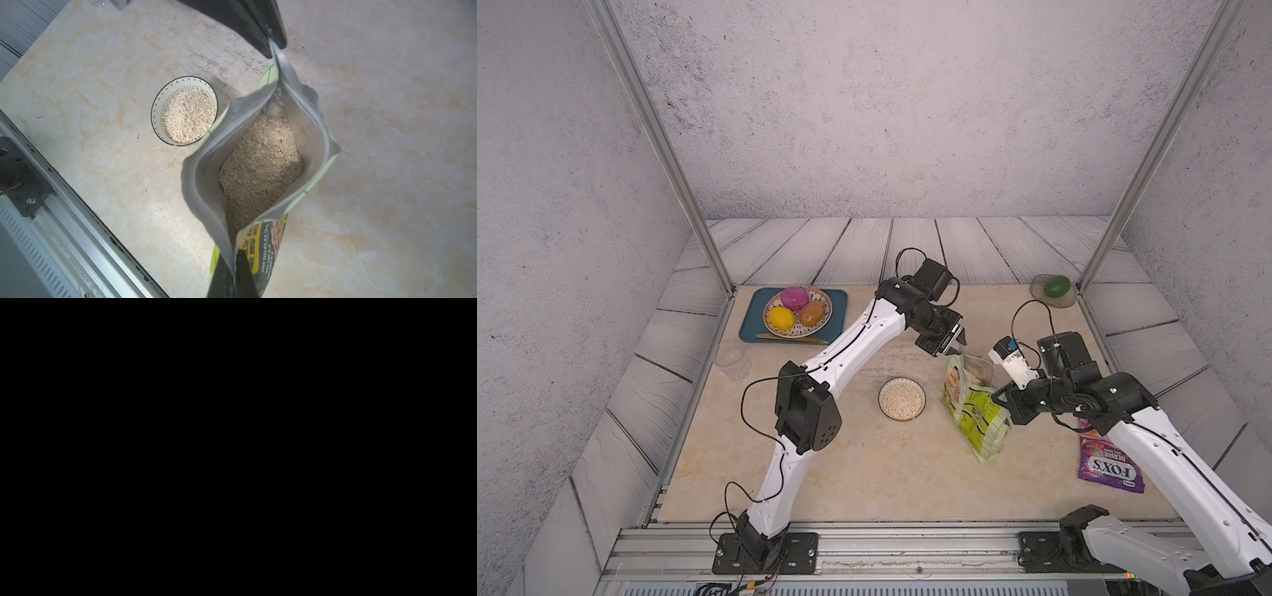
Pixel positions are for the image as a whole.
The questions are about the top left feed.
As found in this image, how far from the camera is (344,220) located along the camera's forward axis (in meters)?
0.255

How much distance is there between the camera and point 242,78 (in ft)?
1.092

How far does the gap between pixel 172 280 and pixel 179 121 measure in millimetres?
247

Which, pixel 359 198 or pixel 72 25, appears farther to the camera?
pixel 72 25

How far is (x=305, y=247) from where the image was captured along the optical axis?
0.256m

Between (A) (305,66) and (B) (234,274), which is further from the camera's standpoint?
(A) (305,66)

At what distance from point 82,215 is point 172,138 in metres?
0.242

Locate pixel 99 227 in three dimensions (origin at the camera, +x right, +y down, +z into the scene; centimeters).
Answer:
(-26.0, 12.7, 31.8)

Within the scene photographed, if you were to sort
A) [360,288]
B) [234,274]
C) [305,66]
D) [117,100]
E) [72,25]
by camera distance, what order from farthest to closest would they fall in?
[72,25], [117,100], [305,66], [360,288], [234,274]

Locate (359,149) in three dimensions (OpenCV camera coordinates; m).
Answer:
(0.203, -0.010, 0.272)

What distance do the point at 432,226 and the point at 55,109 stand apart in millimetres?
750

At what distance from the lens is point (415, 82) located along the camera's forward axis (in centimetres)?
27.9

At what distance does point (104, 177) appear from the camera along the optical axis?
338mm

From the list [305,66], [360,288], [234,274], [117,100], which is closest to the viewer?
[234,274]

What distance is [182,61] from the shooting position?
363 mm

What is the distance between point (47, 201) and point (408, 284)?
0.643 meters

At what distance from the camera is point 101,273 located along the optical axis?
29.9 cm

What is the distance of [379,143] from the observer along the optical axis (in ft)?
0.885

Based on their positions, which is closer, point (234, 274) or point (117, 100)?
point (234, 274)

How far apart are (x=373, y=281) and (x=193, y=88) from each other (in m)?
0.390

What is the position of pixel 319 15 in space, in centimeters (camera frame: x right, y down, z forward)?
(16.6, -26.1, 33.1)

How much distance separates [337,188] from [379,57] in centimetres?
23.5

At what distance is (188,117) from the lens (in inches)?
10.97
